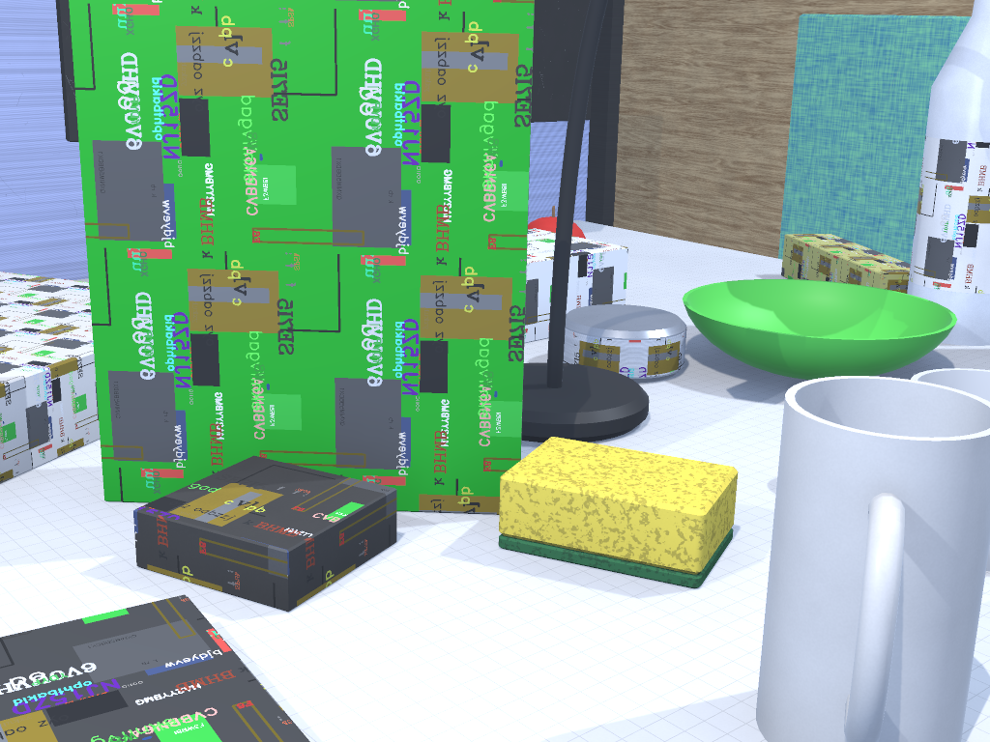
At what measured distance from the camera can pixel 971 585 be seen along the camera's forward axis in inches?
14.56

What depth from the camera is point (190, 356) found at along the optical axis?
1.855 ft

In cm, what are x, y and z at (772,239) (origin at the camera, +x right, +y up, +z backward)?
(85.1, 40.4, -374.2)

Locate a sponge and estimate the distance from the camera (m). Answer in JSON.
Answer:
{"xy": [619, 510], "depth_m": 0.515}

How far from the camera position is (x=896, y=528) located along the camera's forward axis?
1.099 feet

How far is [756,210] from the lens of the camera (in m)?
3.781

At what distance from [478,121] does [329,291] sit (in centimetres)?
10.2

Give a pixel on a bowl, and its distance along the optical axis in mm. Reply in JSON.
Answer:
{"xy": [819, 320], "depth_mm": 913}

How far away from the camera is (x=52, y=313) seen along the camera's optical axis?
2.427ft

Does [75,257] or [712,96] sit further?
[712,96]

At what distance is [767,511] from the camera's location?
0.594 metres

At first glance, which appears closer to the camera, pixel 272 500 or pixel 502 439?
pixel 272 500

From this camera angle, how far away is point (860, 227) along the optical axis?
6.998 feet

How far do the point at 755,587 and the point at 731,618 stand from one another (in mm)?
32

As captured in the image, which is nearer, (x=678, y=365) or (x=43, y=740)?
(x=43, y=740)

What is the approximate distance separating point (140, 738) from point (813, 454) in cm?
21.9

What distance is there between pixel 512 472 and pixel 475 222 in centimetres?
11.2

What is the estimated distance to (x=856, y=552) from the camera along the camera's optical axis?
14.29 inches

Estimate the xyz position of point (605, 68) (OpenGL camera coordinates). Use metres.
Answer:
(0.206, 0.563, -2.270)
